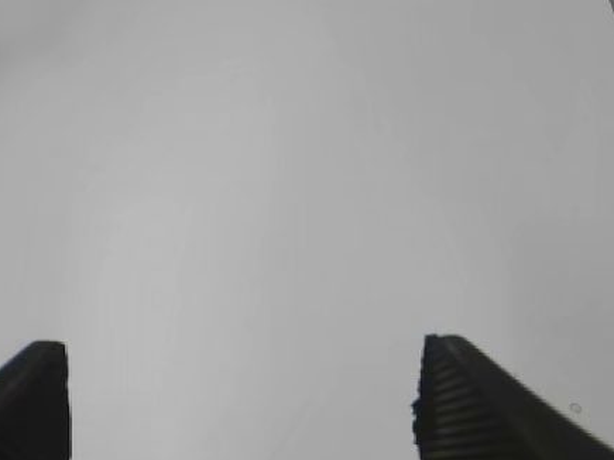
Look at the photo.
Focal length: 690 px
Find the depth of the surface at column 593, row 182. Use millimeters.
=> 497
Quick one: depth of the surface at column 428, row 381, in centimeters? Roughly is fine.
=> 12
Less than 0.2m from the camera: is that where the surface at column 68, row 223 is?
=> No.
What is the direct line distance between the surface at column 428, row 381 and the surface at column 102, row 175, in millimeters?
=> 362
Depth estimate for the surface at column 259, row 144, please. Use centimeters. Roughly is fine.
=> 48
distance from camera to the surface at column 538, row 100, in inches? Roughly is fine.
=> 21
